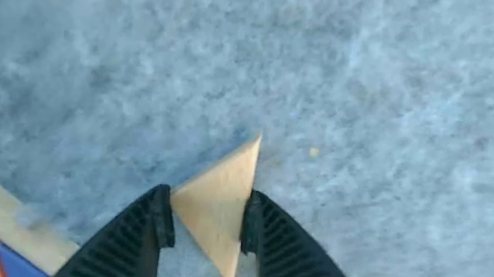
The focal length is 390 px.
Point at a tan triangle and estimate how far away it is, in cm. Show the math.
Pixel: (210, 202)
Endpoints: (171, 196), (243, 210)
Size in the image = √((243 - 171)² + (210 - 196)²) = 73 px
True size ≈ 2.2 cm
Depth = focal length · true size / size in the image = 390 · 2.2 / 73 = 11.8 cm
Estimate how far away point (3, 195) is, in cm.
13.0
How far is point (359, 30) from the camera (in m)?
0.107
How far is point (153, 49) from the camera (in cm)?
11.3
